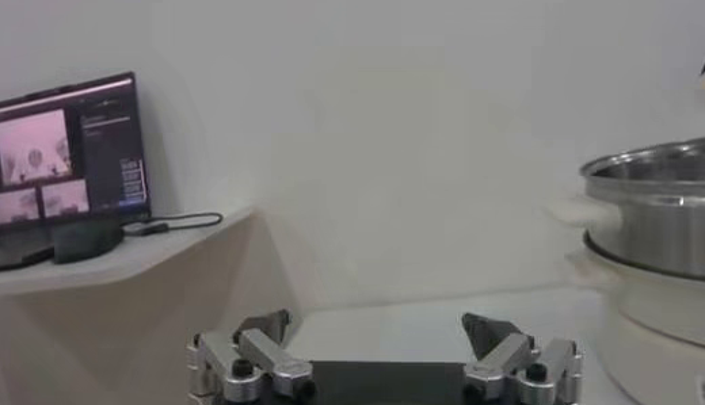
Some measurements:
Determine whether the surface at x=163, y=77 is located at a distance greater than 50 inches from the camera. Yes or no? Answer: no
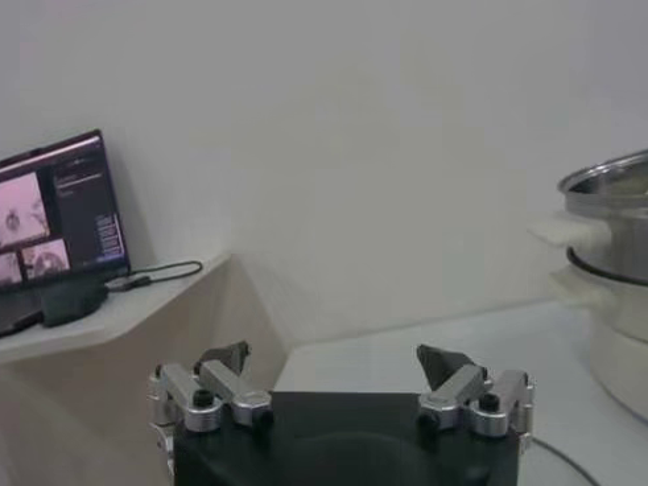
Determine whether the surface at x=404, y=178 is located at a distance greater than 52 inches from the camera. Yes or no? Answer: no
